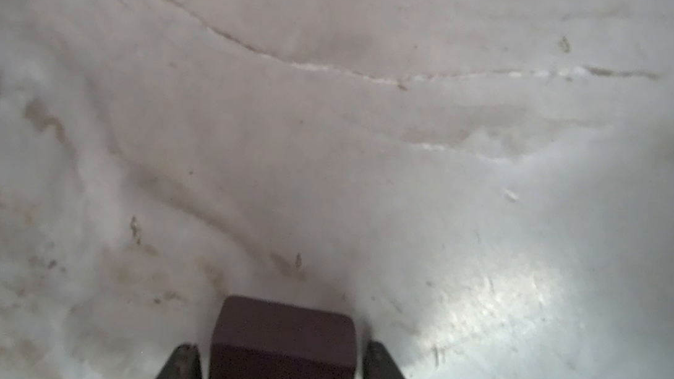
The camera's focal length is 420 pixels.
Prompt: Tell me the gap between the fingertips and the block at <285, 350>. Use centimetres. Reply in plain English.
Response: The distance separating the block at <285, 350> from the fingertips is 1.3 centimeters.

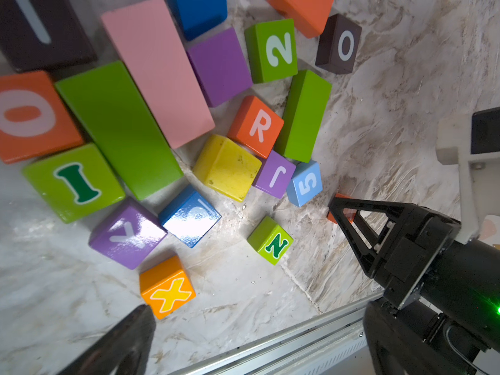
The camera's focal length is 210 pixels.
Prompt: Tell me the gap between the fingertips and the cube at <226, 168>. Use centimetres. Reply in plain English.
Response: The distance separating the cube at <226, 168> from the fingertips is 7.4 centimeters.

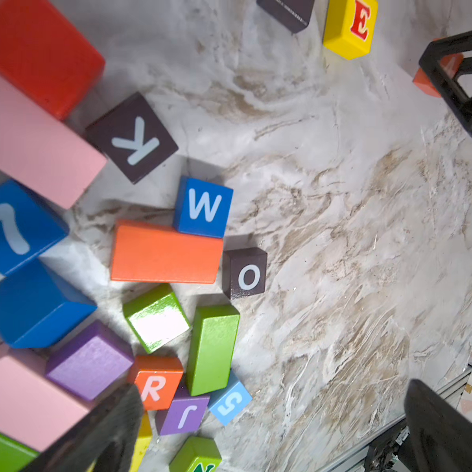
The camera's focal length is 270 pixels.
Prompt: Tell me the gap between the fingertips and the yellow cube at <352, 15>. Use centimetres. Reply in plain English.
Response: The distance separating the yellow cube at <352, 15> from the fingertips is 20.9 centimeters.

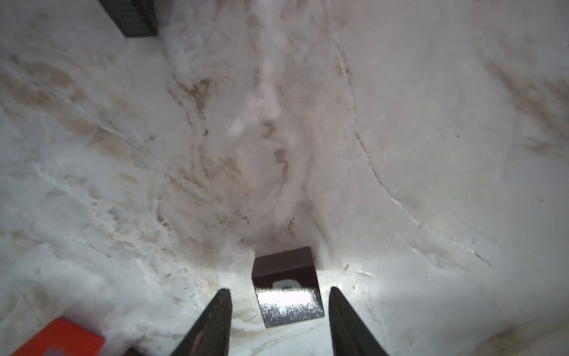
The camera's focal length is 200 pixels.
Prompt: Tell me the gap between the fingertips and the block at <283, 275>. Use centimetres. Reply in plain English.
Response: The distance separating the block at <283, 275> from the fingertips is 1.5 centimeters.

